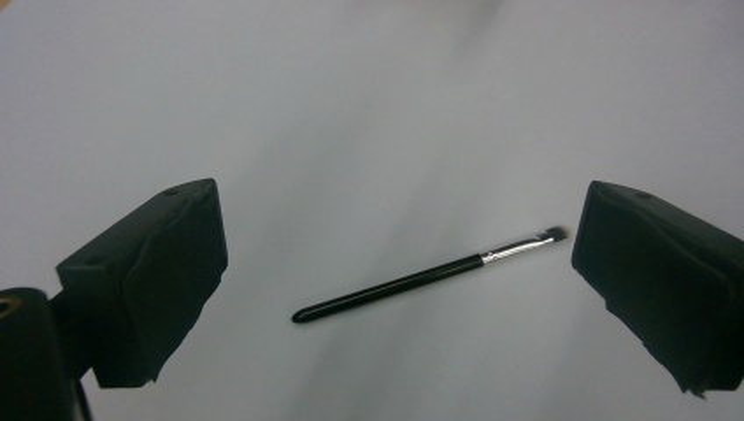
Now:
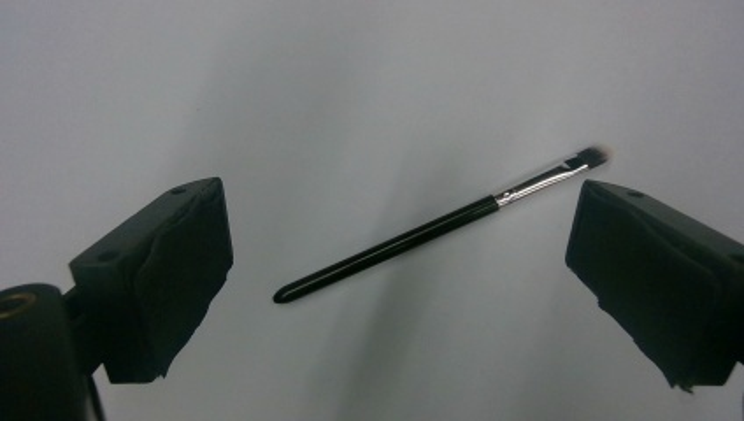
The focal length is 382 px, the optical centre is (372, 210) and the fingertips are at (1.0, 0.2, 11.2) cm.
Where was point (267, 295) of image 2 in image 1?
[286, 315]
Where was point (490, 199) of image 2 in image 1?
[477, 256]
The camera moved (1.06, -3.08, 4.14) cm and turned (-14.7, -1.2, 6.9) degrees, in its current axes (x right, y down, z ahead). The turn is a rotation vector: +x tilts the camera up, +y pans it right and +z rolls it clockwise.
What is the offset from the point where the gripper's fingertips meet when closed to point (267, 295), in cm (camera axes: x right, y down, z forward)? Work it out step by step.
Match in image 1: (286, 315)
Lens distortion: small
Without the rotation = (286, 315) rotated by (14.7, 1.2, -6.9) degrees = (304, 223)
Disparity in y = 223 − 295 = -72 px
Pixels from centre = 223 − 210 = 13 px
Depth = (focal length × move down − pixels from centre × move ahead) ÷ disparity = (382 × (-3.08) − 13 × 4.14) ÷ (-72) = (-1176.56 − 53.82) ÷ (-72) = -1230.38 ÷ (-72) = 17.1 cm
Right of the camera = (x − centre x) × depth ÷ focal length = (267 − 372) × 17.1 ÷ 382 = -4.7 cm
Down from the camera = (y − centre y) × depth ÷ focal length = (295 − 210) × 17.1 ÷ 382 = 3.8 cm
Offset = (right, down, depth) − fingertips = (-4.7, 3.8, 17.1) − (1.0, 0.2, 11.2) = (-5.7, 3.6, 5.9) cm
If I closed now, would that point be between the fingertips? no
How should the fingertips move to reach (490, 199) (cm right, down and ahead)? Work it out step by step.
Match in image 1: (477, 256)
Lens distortion: small
Without the rotation = (477, 256) rotated by (14.7, 1.2, -6.9) degrees = (485, 144)
Disparity in y = 144 − 199 = -55 px
Pixels from centre = 144 − 210 = -66 px
Depth = (focal length × move down − pixels from centre × move ahead) ÷ disparity = (382 × (-3.08) − (-66) × 4.14) ÷ (-55) = (-1176.56 − (-273.24)) ÷ (-55) = -903.32 ÷ (-55) = 16.4 cm
Right of the camera = (x − centre x) × depth ÷ focal length = (490 − 372) × 16.4 ÷ 382 = 5.1 cm
Down from the camera = (y − centre y) × depth ÷ focal length = (199 − 210) × 16.4 ÷ 382 = -0.5 cm
Offset = (right, down, depth) − fingertips = (5.1, -0.5, 16.4) − (1.0, 0.2, 11.2) = (4.1, -0.7, 5.2) cm
If I closed now, would that point be between the fingertips? no
